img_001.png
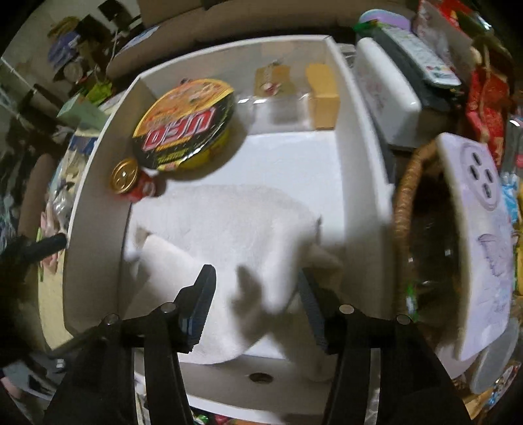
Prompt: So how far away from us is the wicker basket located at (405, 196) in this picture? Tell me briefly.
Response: 5.3 inches, roughly.

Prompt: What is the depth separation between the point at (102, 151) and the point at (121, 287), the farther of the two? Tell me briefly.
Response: Roughly 1.3 inches farther from the camera.

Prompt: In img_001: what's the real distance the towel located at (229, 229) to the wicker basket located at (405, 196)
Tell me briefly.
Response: About 6.2 inches, straight-line.

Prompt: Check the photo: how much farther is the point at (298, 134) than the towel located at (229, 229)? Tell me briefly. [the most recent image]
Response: 2.9 inches more distance.

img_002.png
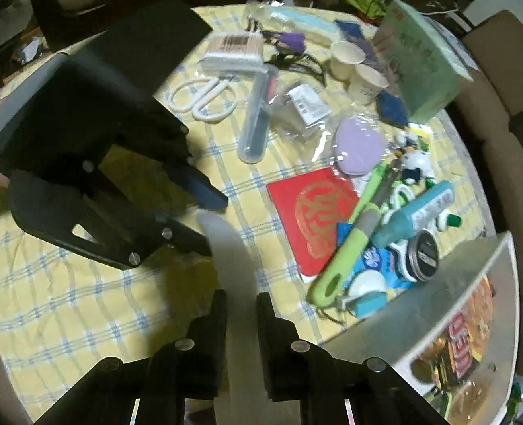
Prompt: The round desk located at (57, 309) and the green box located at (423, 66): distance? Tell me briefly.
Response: Best guess: 21.0 inches.

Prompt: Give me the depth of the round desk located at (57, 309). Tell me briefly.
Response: 6.0 inches.

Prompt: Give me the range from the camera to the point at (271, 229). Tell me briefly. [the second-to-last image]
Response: Maybe 6.8 inches.

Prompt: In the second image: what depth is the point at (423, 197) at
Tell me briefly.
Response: Its depth is about 9.1 inches.

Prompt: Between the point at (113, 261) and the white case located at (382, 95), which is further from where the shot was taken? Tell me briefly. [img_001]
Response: My answer is the point at (113, 261).

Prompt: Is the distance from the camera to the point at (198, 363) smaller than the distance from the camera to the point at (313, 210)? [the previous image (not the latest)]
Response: Yes

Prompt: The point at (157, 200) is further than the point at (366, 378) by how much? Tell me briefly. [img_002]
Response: My estimate is 5.6 inches.

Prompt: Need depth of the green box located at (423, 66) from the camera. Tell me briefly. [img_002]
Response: The depth is 10.4 inches.

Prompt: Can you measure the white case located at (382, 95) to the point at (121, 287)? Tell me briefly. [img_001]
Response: Approximately 17.4 inches.

